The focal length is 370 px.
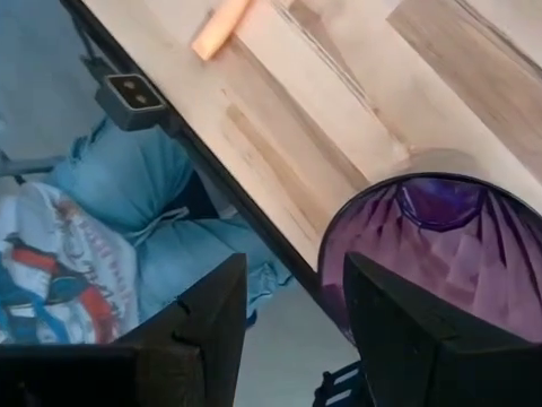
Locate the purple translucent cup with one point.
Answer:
[451,254]

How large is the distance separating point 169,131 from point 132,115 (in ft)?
0.16

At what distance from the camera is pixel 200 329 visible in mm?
61

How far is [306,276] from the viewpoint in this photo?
351 mm

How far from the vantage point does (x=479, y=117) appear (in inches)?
10.05

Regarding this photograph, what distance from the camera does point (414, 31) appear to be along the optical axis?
25.8cm

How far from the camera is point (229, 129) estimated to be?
1.120 ft

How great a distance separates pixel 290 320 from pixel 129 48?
89.7cm

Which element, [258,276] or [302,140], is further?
[258,276]

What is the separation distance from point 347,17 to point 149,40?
0.19m

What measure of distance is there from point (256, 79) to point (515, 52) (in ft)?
0.62

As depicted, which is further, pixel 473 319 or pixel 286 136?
pixel 286 136

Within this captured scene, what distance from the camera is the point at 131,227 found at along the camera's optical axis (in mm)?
707

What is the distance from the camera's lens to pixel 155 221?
725 mm

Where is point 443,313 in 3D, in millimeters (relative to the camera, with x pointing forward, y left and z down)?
(69, -33, 21)

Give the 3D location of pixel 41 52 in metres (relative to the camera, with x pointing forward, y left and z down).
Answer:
(1.184, 0.758, -0.497)

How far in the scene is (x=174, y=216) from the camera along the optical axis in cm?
73.2

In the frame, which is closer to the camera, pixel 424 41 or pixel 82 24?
pixel 424 41
